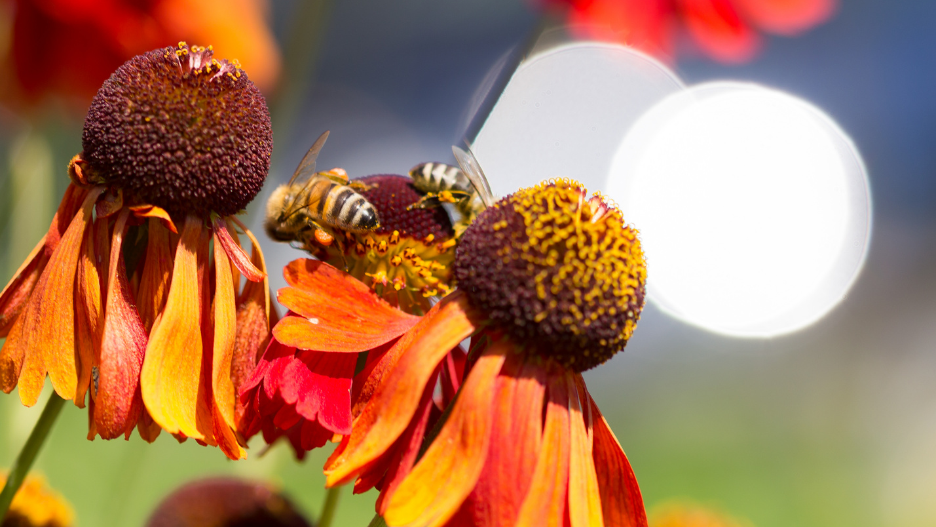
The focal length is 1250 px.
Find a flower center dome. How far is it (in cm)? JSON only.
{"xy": [556, 273], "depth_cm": 13.8}
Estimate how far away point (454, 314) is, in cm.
13.6
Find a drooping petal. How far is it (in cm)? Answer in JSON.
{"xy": [119, 347], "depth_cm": 12.9}
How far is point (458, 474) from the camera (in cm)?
12.8
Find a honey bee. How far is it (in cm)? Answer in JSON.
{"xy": [318, 204], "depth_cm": 15.3}
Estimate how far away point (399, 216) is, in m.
0.157
